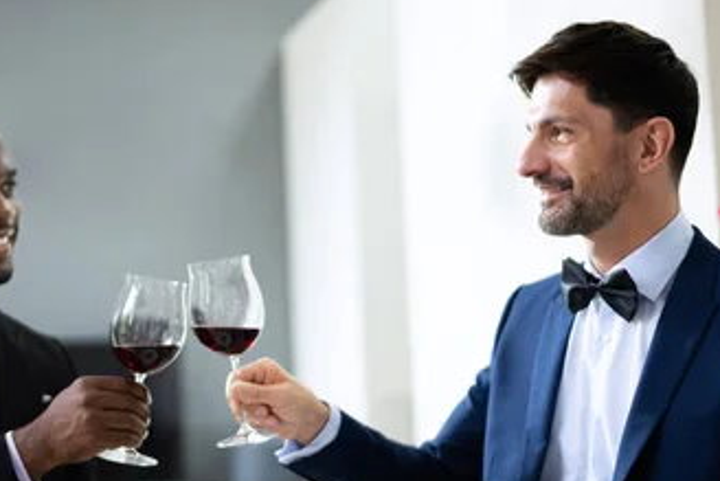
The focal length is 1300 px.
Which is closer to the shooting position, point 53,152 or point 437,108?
point 437,108

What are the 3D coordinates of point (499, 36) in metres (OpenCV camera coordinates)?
(0.42, -0.61, 3.95)

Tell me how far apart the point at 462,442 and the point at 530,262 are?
1646mm

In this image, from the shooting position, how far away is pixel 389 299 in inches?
252

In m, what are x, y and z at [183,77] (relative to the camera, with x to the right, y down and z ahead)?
(-1.18, -1.08, 8.71)

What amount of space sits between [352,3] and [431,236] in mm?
2404

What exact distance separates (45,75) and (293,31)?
64.7 inches

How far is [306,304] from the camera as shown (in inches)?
307

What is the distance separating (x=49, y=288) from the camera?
8.37 metres

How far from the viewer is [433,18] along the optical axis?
4.52 m

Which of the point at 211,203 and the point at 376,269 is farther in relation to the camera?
the point at 211,203

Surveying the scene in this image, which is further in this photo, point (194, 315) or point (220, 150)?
point (220, 150)

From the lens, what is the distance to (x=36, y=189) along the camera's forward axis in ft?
27.6

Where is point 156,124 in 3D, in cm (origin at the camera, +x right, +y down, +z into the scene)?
(-135, -77, 868)

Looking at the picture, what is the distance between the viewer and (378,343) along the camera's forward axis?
6.34 metres

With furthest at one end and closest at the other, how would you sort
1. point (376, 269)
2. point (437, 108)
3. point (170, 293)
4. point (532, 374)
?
1. point (376, 269)
2. point (437, 108)
3. point (532, 374)
4. point (170, 293)

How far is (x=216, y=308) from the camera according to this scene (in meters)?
1.73

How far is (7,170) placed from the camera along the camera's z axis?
2.36 m

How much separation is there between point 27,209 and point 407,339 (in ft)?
10.5

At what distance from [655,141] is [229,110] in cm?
678

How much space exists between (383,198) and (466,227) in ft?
7.35

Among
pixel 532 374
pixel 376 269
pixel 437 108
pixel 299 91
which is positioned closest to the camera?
pixel 532 374

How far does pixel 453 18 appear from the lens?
4333 mm
